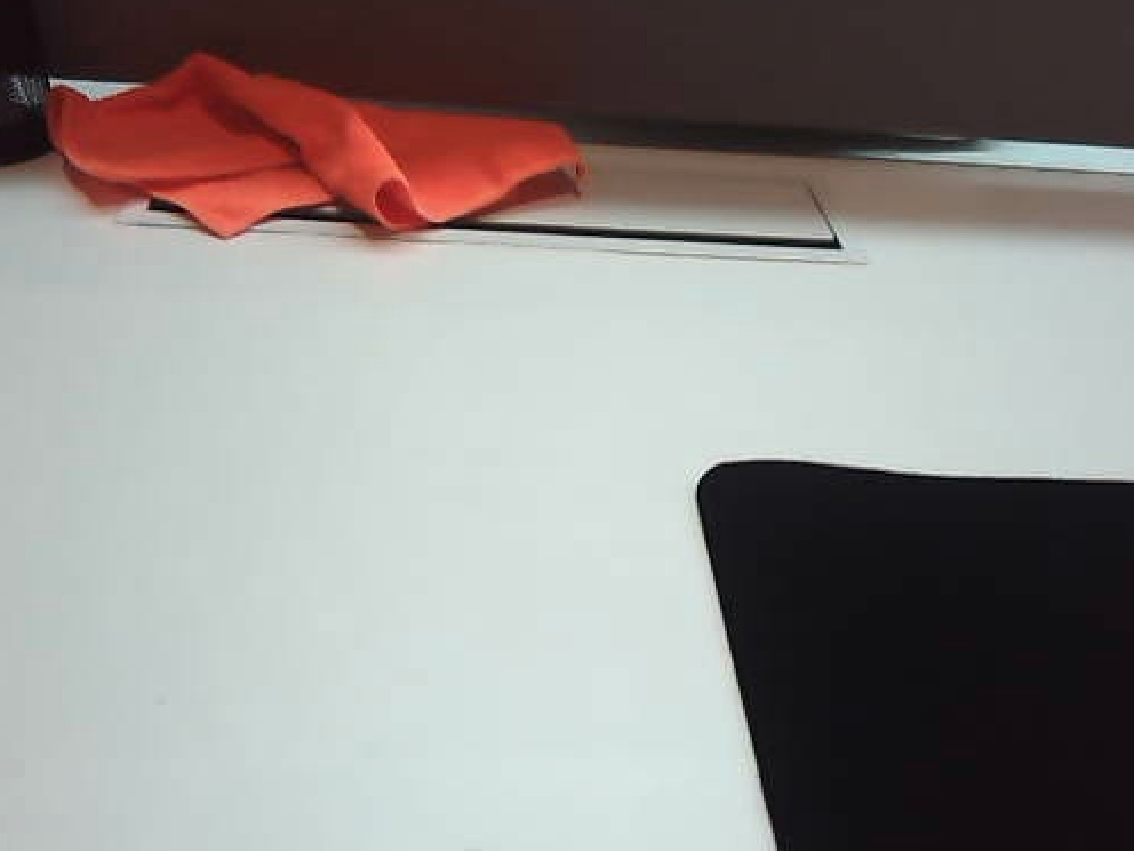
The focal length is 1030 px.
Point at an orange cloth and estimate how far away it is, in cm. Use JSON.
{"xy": [232, 142], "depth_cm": 58.7}
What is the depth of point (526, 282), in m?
0.519
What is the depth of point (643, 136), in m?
0.691
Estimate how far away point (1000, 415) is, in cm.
46.1
